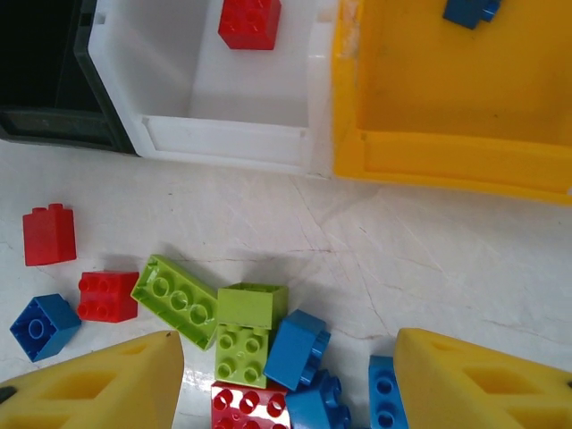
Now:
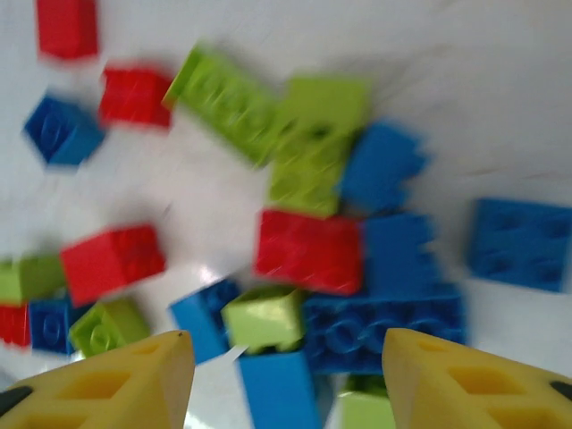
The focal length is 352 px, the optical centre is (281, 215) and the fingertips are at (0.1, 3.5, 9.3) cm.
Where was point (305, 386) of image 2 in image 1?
out of view
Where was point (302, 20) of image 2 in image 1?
[227, 232]
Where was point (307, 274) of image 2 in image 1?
out of view
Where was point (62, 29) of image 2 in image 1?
[44, 247]
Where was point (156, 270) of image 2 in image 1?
out of view
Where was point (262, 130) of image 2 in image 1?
[206, 319]
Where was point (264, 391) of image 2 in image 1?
out of view
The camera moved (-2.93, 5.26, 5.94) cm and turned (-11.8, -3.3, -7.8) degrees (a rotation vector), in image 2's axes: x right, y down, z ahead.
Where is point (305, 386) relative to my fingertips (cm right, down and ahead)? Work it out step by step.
Same point in image 1: out of view, so can't triangulate
Depth ≈ 14.7 cm
Right of the camera = (x - centre x) · depth / focal length = (305 - 281) · 14.7 / 352 = 1.0 cm
Down from the camera = (y - centre y) · depth / focal length = (386 - 215) · 14.7 / 352 = 7.1 cm
Offset = (right, down, depth) - fingertips = (1.0, 7.1, 14.7) - (0.1, 3.5, 9.3) = (0.9, 3.6, 5.4) cm
Between the fingers? no
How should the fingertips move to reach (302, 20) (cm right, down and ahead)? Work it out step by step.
Same point in image 1: (227, 232)
Lens distortion: small
Without the rotation = (227, 232) rotated by (11.8, 3.3, 7.8) degrees = (250, 153)
Disparity in y = 153 - 20 = 133 px
Pixels from centre = 153 - 215 = -62 px
Depth = (focal length · move down - pixels from centre · move ahead) / disparity = (352 · 5.26 - (-62) · 5.94) / 133 = (1851.52 - (-368.28)) / 133 = 2219.8 / 133 = 16.7 cm
Right of the camera = (x - centre x) · depth / focal length = (302 - 281) · 16.7 / 352 = 1.0 cm
Down from the camera = (y - centre y) · depth / focal length = (20 - 215) · 16.7 / 352 = -9.3 cm
Offset = (right, down, depth) - fingertips = (1.0, -9.3, 16.7) - (0.1, 3.5, 9.3) = (0.9, -12.8, 7.4) cm
Between the fingers? no
